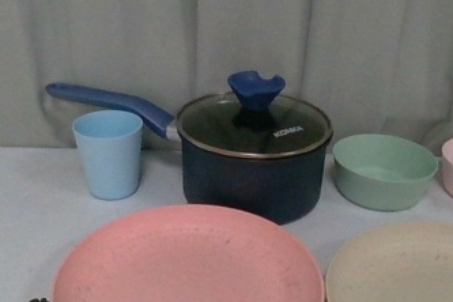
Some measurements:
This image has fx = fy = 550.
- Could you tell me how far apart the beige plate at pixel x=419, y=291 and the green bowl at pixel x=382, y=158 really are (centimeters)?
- 23.5 cm
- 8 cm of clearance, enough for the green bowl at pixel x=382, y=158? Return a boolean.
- false
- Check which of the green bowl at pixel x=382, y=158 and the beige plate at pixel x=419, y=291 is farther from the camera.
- the green bowl
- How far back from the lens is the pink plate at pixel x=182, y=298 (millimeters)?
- 475 mm
